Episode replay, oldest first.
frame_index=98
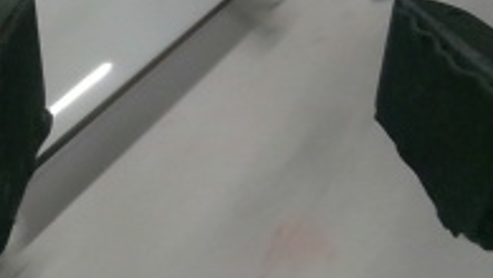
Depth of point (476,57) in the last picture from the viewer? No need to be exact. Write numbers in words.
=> Three inches
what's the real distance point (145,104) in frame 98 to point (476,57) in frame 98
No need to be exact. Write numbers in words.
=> Seven inches
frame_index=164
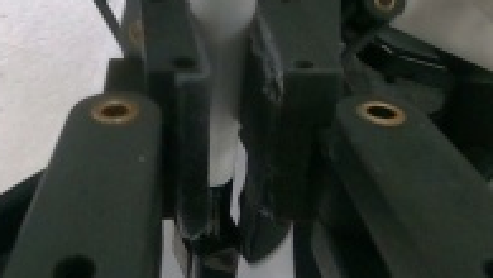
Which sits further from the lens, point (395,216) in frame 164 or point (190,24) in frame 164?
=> Point (190,24) in frame 164
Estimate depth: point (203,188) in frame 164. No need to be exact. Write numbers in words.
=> Four inches
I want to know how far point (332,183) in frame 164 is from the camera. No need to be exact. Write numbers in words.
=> Three inches
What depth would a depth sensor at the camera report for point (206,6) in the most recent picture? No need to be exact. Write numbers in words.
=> Four inches
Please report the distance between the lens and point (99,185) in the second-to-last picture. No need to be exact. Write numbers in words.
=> Eight inches
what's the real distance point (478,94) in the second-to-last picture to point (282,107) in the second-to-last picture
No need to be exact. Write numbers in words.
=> Seven inches
